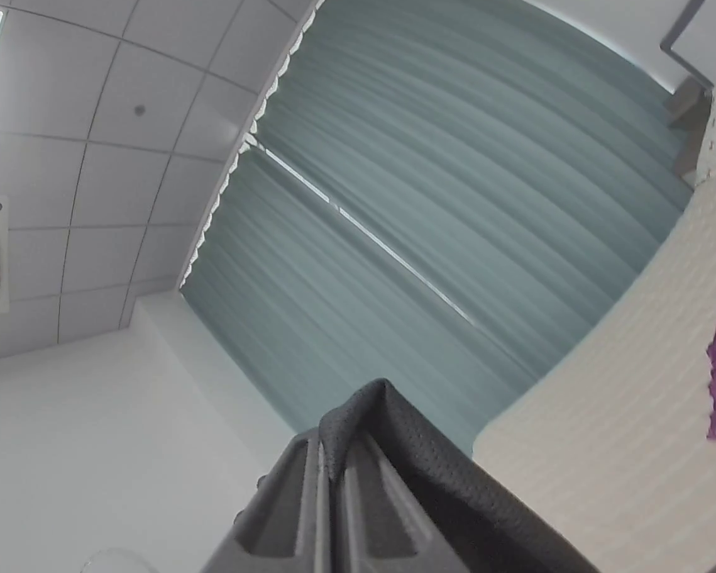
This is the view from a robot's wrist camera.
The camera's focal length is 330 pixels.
| closer to viewer the surface at <340, 290> vs the surface at <608, 166> | The surface at <608, 166>. |
| the surface at <50, 314> range from camera | 1.83 m. |
| estimated depth of the surface at <323, 355> | 2.30 m. |
| the surface at <39, 261> z distance from camera | 1.52 m. |
| farther one between the surface at <410, 308> and the surface at <561, 306> | The surface at <410, 308>. |
